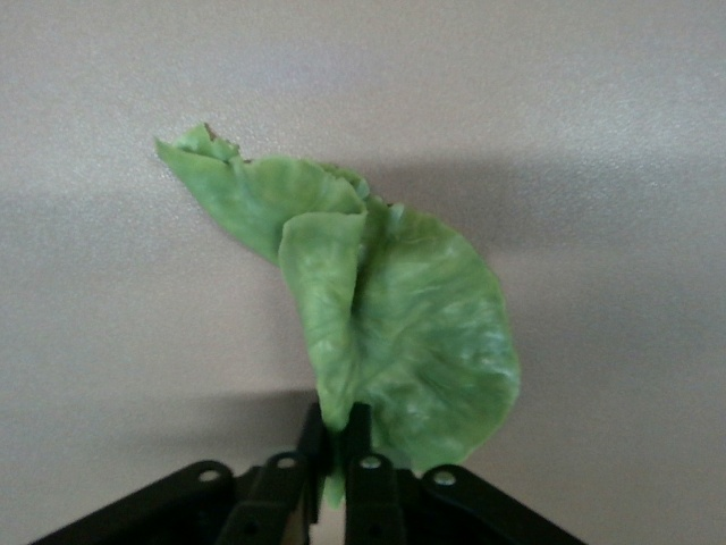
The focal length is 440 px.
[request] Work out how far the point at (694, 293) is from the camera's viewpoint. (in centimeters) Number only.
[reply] 15.9
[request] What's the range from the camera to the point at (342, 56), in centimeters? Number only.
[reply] 13.8
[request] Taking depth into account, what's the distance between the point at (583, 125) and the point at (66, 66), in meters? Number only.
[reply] 0.167
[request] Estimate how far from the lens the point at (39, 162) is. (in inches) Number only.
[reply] 5.6
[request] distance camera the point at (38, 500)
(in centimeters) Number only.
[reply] 16.6
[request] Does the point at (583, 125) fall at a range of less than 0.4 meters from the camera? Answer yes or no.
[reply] yes
